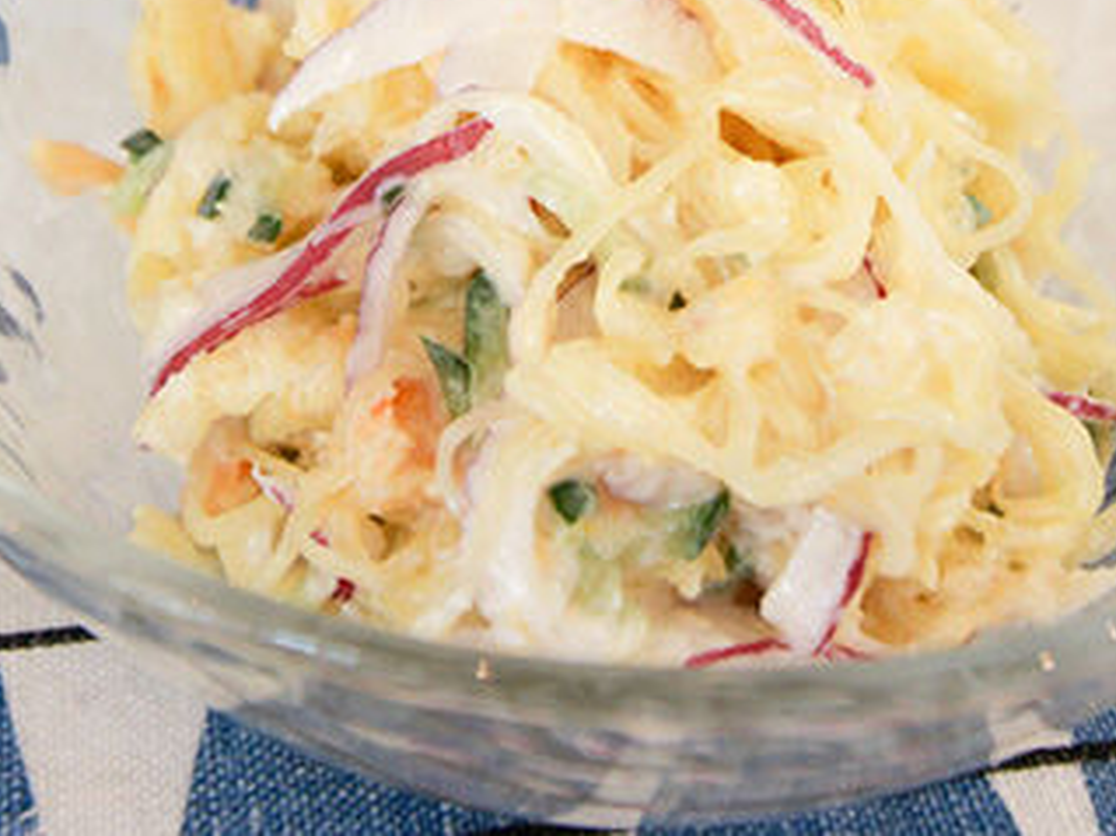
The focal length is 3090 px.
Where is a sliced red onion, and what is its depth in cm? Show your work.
Location: (495, 22)
Opposite edges: (299, 64), (687, 12)
Size in pixels = √((687 − 299)² + (64 − 12)²) = 391 px
Physical size ≈ 3.5 cm
Depth = focal length × physical size / size in pixels = 3090 × 3.5 / 391 = 27.7 cm
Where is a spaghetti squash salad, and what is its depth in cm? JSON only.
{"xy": [624, 253], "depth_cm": 26.8}
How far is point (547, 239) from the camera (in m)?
0.271
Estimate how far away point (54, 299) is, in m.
0.295
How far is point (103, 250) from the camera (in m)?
0.304
